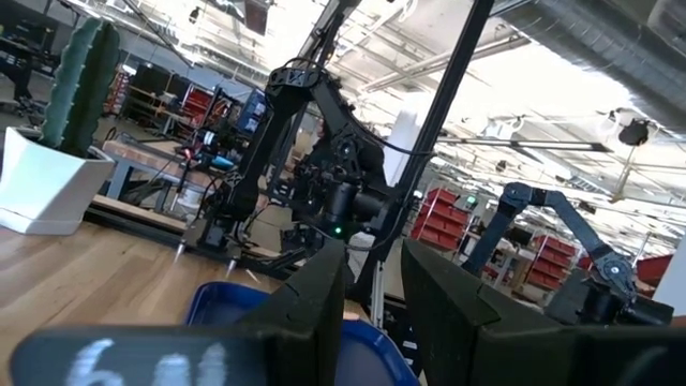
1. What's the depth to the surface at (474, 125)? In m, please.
4.92 m
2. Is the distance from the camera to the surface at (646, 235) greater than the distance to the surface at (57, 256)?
yes
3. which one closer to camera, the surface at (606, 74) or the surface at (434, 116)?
the surface at (434, 116)
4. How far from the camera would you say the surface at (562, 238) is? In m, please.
4.61 m
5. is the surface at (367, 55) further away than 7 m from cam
no
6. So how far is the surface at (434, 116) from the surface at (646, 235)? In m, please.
5.23 m
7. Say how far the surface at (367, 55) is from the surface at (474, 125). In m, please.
1.80 m
